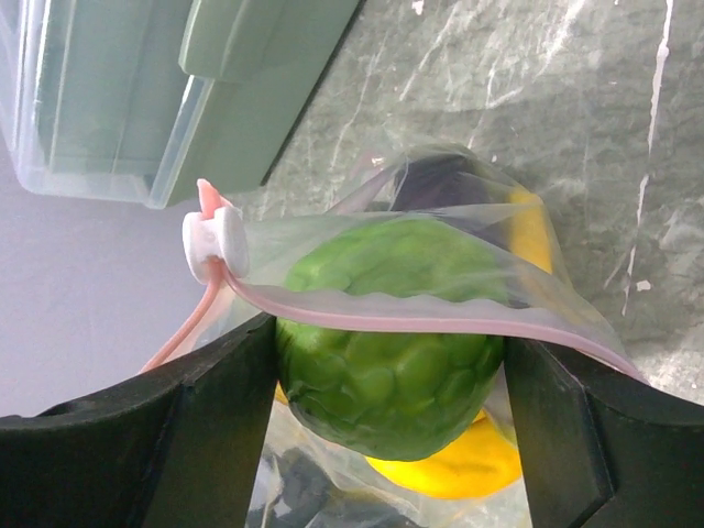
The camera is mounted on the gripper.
If someone behind the camera can't find the bumpy bright-green fruit at pixel <394, 385>, should I say check to the left or right of the white slider at pixel <213, 243>?
=> right
If the image is given a quarter turn counterclockwise, would the bumpy bright-green fruit at pixel <394, 385> end up below or above the white slider at pixel <213, 243>?
=> above
